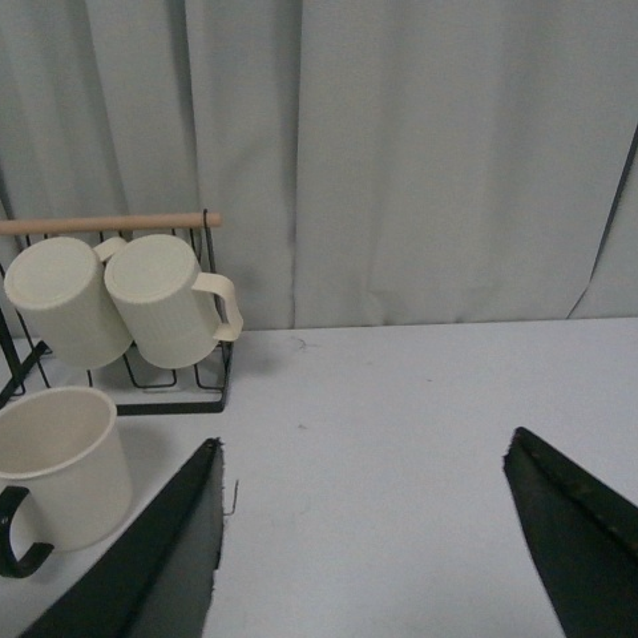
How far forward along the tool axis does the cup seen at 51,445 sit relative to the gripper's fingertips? Approx. 0.237 m.
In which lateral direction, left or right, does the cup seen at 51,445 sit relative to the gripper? Pretty sure it's left.
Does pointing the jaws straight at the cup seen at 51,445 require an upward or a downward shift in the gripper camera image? Move the hand down.
